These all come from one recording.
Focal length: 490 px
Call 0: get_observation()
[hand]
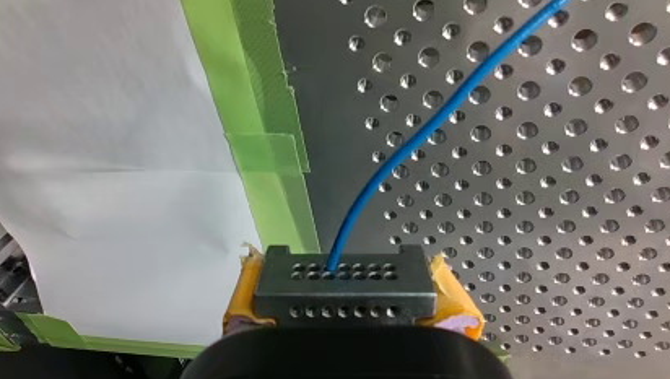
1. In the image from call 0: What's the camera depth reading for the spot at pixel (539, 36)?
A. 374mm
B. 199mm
B
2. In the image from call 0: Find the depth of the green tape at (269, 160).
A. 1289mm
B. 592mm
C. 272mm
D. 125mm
C
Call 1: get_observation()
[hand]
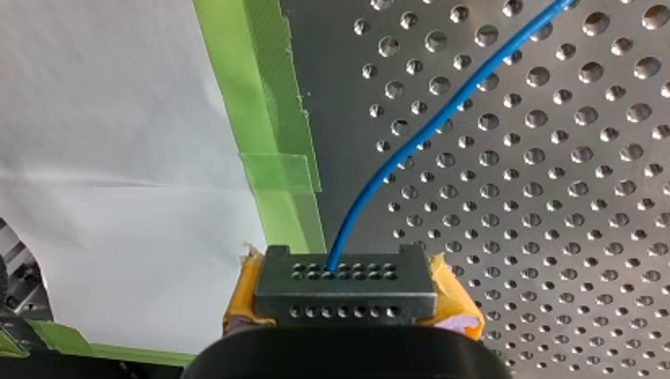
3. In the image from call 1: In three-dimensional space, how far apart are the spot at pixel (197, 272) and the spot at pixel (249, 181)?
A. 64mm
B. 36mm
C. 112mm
C
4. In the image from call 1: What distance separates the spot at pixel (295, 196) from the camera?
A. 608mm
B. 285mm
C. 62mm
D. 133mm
B
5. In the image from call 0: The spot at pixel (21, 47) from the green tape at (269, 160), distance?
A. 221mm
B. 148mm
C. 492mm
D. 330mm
B
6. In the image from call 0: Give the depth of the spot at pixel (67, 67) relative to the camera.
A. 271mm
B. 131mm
A
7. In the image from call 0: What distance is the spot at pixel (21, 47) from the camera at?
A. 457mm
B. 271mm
B
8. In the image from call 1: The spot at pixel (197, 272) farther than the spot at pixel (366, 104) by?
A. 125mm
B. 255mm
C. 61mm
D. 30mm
A
